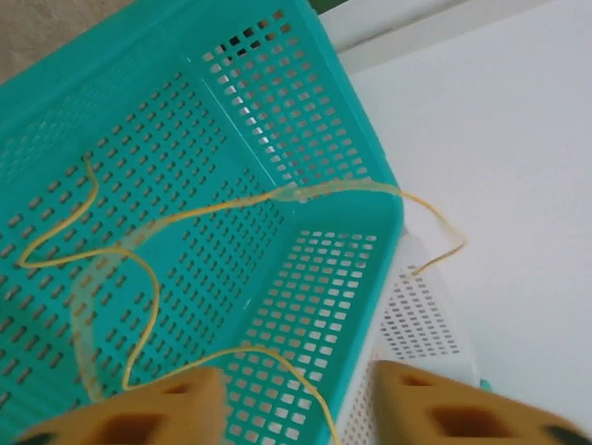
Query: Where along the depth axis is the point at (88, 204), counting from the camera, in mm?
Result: It's 262 mm away.
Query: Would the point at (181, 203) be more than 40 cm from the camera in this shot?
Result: no
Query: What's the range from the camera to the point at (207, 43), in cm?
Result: The depth is 32.3 cm.
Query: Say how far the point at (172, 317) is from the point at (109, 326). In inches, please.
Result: Looks like 1.9 in.
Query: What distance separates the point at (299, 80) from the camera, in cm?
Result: I'd say 33.6 cm.
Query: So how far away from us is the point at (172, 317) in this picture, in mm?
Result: Estimated at 304 mm.
